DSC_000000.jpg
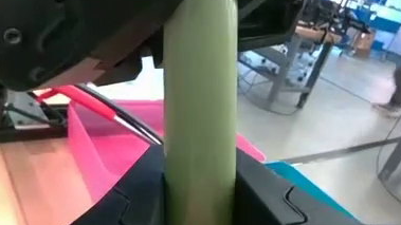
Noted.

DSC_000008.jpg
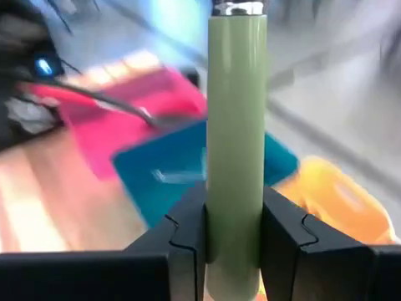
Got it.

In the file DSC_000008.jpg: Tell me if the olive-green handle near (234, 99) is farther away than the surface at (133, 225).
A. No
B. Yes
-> A. No
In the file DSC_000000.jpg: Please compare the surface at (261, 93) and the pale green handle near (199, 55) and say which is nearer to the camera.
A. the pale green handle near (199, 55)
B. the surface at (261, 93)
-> A. the pale green handle near (199, 55)
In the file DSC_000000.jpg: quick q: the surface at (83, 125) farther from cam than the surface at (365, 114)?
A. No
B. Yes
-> A. No
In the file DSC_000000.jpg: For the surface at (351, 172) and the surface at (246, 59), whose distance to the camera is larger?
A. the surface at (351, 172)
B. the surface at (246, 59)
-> B. the surface at (246, 59)
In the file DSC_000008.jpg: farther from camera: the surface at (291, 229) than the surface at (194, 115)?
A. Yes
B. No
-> B. No
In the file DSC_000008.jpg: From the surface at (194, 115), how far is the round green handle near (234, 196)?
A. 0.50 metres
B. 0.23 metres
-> A. 0.50 metres
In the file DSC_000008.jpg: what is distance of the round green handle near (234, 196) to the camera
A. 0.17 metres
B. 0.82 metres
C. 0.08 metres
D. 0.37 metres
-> C. 0.08 metres
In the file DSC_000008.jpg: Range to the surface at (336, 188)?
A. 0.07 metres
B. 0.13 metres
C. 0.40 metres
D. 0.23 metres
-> C. 0.40 metres
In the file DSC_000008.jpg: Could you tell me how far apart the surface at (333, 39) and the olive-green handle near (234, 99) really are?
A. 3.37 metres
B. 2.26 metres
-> A. 3.37 metres
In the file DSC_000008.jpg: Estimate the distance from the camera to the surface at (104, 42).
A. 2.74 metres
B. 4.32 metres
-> A. 2.74 metres
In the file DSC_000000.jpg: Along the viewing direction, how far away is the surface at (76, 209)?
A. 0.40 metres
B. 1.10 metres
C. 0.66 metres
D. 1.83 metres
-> A. 0.40 metres
